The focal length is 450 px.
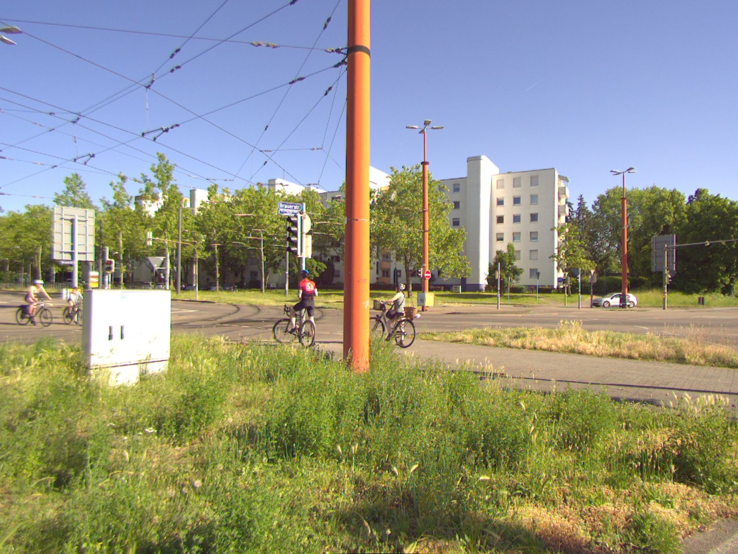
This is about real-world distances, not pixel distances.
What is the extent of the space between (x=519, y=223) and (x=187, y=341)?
6701 centimetres

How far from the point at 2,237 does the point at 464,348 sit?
268 feet

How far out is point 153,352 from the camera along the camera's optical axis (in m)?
7.26

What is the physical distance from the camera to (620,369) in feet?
26.8

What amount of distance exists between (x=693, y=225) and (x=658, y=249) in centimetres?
2325

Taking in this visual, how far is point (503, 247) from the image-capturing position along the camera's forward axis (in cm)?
7218

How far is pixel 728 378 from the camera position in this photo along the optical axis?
7.42 meters

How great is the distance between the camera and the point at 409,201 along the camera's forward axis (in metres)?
53.5

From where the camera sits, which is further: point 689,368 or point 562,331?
point 562,331

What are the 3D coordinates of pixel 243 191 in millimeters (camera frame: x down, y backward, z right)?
(-9668, -54297, -14840)

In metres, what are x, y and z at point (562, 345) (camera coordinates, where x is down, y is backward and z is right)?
(1.63, -11.11, 4.81)

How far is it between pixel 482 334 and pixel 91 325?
997cm

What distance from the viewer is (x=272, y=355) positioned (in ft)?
25.6

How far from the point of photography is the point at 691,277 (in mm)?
56502

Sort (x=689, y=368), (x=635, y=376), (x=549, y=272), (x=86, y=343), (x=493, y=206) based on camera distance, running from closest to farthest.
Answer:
1. (x=86, y=343)
2. (x=635, y=376)
3. (x=689, y=368)
4. (x=549, y=272)
5. (x=493, y=206)

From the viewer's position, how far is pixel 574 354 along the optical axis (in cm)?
992

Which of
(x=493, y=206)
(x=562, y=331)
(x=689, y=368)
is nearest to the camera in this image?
(x=689, y=368)

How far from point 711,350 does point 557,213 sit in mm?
70080

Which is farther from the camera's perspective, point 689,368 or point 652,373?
point 689,368

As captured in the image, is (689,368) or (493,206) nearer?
(689,368)

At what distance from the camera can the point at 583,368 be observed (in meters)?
8.27

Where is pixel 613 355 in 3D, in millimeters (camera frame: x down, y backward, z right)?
(1667, -9912, 5433)

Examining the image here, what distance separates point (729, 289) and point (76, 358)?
72.8 m
